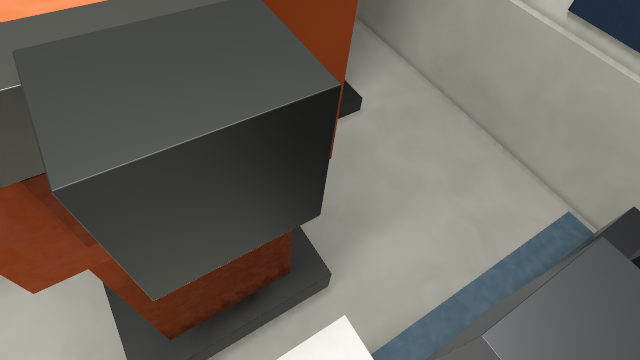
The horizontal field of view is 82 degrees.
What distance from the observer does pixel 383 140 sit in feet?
8.58

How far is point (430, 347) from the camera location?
3.988 feet

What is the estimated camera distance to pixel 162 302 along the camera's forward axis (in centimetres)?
128.6

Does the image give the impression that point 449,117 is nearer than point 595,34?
No

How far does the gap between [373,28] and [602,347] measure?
323.1 cm

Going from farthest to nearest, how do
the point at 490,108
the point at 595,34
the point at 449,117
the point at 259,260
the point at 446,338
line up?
the point at 449,117, the point at 490,108, the point at 595,34, the point at 259,260, the point at 446,338

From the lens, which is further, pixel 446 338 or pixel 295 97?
pixel 446 338

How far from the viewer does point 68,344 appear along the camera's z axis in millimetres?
1711

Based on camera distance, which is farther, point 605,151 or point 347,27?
point 605,151

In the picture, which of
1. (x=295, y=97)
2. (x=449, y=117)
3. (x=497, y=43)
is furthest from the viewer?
(x=449, y=117)

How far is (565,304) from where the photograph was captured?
62.7 cm

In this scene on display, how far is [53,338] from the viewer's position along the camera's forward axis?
1.72 meters

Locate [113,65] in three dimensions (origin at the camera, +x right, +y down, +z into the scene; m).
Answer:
(-0.190, -0.105, 0.337)

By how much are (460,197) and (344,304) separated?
3.467 feet

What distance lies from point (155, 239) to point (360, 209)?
1.95 meters

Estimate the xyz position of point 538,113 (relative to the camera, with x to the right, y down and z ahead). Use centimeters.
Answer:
(139.3, -42.4, 233.9)

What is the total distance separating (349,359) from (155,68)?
956mm

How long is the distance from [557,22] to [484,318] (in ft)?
6.49

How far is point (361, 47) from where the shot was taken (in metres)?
3.24

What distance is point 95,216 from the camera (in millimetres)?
297

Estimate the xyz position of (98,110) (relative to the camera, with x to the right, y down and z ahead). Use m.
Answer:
(-0.184, -0.058, 0.304)

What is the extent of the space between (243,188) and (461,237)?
81.83 inches

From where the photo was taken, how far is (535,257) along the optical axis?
56.72 inches
